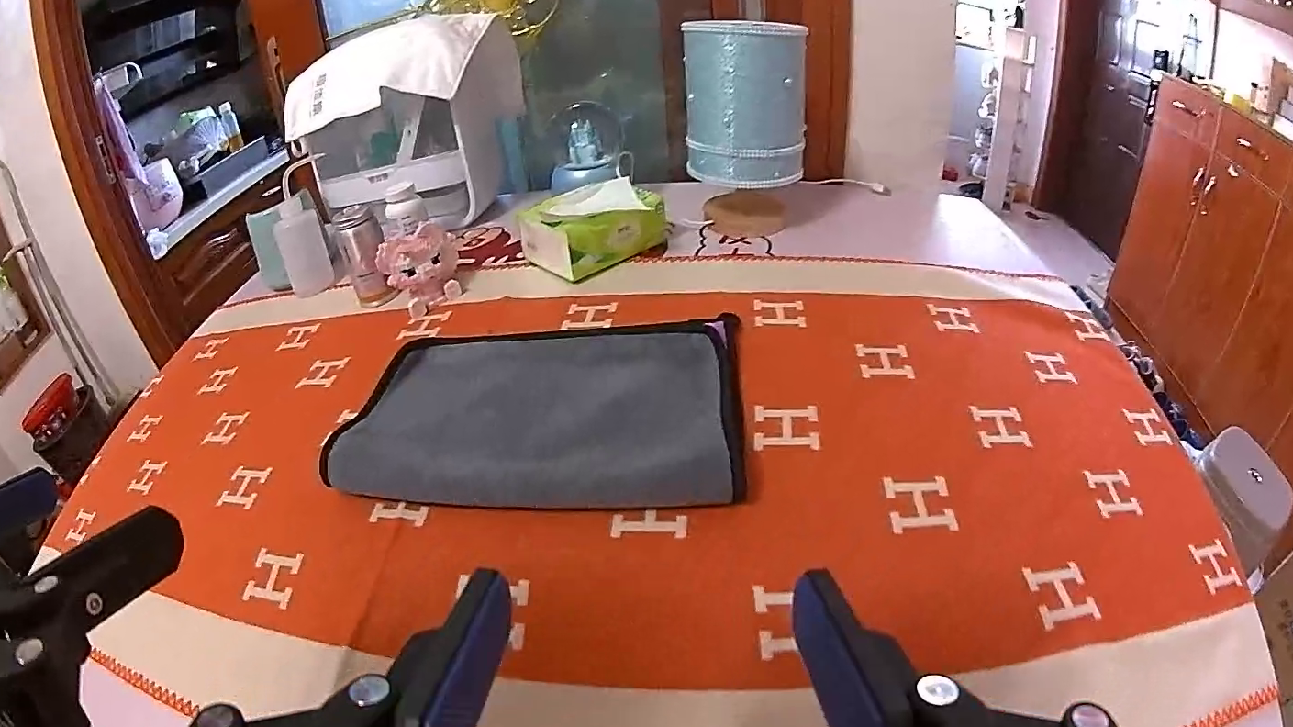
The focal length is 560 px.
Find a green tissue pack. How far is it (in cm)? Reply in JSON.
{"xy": [580, 232], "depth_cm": 52.6}
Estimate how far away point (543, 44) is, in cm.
66.3
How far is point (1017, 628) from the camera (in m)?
0.26
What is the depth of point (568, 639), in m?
0.29
